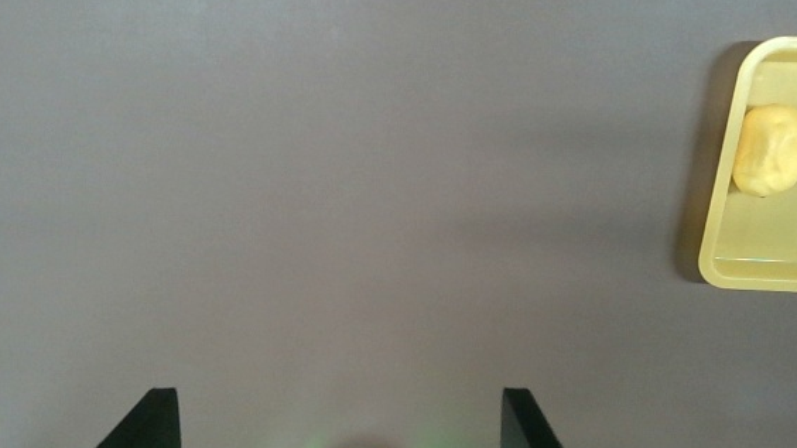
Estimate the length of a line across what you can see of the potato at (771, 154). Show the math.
True span ≈ 8.9 cm
Endpoints: (761, 196), (783, 105)
Span in pixels = √((783 - 761)² + (196 - 105)²) = 94 px
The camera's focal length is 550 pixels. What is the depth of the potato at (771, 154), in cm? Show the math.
Depth = focal length × true span / span in pixels = 550 × 8.9 / 94 = 52.1 cm
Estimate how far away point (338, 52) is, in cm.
57.4
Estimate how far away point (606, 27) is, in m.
0.545
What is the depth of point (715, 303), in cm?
61.7
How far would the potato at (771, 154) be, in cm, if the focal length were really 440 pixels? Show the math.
Depth = focal length × true span / span in pixels = 440 × 8.9 / 94 = 41.7 cm
